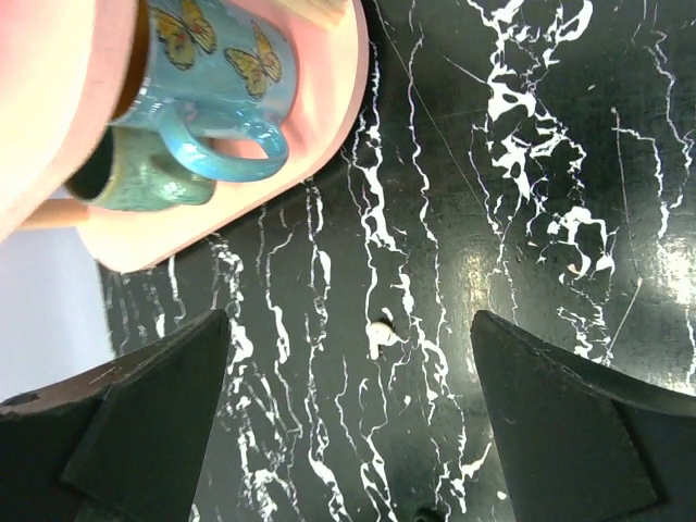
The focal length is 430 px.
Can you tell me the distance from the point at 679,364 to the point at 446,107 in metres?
0.202

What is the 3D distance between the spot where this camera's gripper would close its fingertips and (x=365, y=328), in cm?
18.8

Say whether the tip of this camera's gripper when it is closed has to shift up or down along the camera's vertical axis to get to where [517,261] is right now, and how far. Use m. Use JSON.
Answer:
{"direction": "up", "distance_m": 0.022}

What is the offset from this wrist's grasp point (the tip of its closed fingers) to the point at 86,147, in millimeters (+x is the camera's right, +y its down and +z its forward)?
(-107, -68, 24)

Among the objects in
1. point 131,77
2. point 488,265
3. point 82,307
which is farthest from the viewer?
point 82,307

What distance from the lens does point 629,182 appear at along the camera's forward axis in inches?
9.09

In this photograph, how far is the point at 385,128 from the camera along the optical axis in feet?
0.983

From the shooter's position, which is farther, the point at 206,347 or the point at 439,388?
the point at 439,388

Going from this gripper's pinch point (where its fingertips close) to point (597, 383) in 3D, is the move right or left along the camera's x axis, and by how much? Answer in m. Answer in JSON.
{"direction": "right", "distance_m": 0.050}

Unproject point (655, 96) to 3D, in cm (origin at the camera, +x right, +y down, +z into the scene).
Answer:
(15.8, -8.8, 21.9)

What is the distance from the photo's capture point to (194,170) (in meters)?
0.228

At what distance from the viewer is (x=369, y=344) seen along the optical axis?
0.334 m

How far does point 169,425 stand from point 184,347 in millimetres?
19

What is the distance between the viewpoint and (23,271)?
49.6cm

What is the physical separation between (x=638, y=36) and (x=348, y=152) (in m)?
0.185

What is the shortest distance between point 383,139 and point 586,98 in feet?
0.419

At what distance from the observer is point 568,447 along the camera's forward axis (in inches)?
3.23

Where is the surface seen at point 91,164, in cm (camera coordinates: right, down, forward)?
(-20.2, -7.8, 32.7)

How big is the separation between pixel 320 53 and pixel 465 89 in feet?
0.326

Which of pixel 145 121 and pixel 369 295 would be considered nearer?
pixel 145 121

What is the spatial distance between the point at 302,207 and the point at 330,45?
0.122 meters

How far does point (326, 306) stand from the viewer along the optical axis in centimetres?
35.0

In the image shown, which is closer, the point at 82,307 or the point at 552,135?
the point at 552,135

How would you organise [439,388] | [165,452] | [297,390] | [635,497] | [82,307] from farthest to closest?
1. [82,307]
2. [297,390]
3. [439,388]
4. [165,452]
5. [635,497]

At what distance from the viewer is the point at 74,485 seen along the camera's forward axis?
0.068 m

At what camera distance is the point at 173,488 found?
0.103 meters

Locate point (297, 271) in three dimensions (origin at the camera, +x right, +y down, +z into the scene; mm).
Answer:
(-46, 5, 361)
